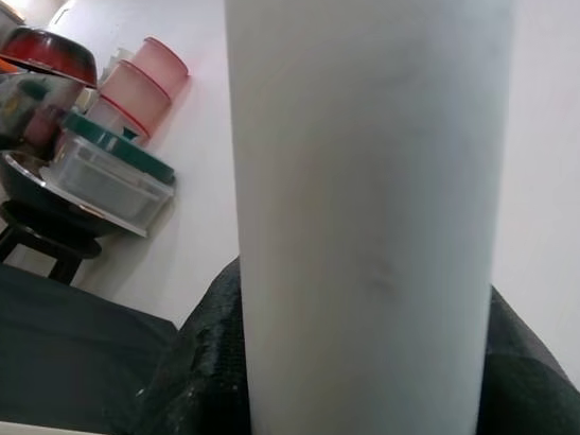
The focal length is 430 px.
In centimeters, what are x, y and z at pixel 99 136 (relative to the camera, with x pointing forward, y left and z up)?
(108.4, 47.3, 20.1)

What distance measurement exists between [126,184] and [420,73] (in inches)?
46.25

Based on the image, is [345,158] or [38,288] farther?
[38,288]

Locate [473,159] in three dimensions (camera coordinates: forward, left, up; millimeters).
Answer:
(60, -26, 8)

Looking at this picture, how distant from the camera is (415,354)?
0.06 meters

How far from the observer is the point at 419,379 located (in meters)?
0.06

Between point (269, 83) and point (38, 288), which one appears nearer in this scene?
point (269, 83)

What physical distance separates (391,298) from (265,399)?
0.075 feet

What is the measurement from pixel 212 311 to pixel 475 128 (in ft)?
0.17

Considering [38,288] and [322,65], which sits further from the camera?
[38,288]

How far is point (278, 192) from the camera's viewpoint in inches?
2.38

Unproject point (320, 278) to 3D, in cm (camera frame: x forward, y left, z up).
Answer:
(6.0, -0.4, -0.9)

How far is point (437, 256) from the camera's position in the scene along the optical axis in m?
0.06

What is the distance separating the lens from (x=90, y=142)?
1.07 m

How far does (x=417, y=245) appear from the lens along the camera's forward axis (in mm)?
59

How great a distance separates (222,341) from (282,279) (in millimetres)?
14

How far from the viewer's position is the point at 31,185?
3.417 feet

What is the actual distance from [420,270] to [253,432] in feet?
0.11

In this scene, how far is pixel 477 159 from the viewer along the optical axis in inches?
2.38

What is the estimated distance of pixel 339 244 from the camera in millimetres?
59
